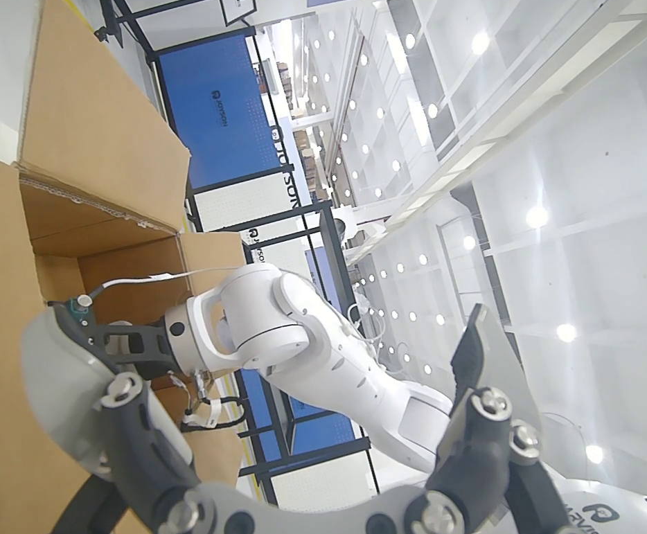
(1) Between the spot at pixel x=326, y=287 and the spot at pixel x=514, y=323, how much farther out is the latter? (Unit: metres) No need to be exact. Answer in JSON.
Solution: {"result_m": 1.8}
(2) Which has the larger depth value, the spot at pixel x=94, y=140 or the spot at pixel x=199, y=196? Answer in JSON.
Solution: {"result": "spot at pixel x=199, y=196"}
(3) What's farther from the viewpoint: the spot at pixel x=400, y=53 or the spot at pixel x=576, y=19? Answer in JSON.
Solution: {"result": "spot at pixel x=400, y=53"}
